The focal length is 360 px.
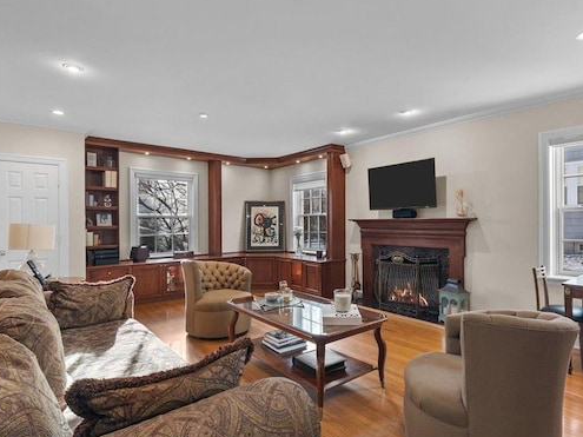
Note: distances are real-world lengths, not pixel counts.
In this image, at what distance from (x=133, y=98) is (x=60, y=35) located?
1.23 metres

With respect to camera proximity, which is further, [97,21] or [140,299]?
[140,299]

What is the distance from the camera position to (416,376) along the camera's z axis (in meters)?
2.03

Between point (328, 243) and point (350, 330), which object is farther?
point (328, 243)

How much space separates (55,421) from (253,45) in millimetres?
2385

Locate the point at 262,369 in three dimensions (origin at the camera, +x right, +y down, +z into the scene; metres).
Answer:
(-0.24, 1.28, 3.14)

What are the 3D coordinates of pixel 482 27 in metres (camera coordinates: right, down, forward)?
(1.24, -1.24, 2.26)

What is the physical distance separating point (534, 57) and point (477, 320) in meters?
2.20

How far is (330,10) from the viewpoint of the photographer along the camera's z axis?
7.00 feet

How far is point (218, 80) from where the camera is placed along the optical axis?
129 inches

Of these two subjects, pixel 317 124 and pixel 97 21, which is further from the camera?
pixel 317 124

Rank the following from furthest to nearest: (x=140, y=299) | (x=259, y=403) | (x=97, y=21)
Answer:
(x=140, y=299), (x=97, y=21), (x=259, y=403)

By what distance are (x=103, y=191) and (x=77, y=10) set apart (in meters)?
4.00

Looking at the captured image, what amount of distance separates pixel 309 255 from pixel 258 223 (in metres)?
1.28

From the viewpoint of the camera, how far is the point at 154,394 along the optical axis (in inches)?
41.8

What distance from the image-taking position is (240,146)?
610 cm

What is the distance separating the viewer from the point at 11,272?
2.74 m

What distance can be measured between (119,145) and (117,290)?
3.21 m

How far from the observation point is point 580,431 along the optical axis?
7.00 ft

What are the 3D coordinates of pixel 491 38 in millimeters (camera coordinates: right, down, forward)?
(1383, -1244, 2386)

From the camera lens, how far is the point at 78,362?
2.30 metres

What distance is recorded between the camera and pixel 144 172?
6272 mm

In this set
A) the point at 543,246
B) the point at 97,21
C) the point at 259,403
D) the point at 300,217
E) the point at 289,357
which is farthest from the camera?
the point at 300,217
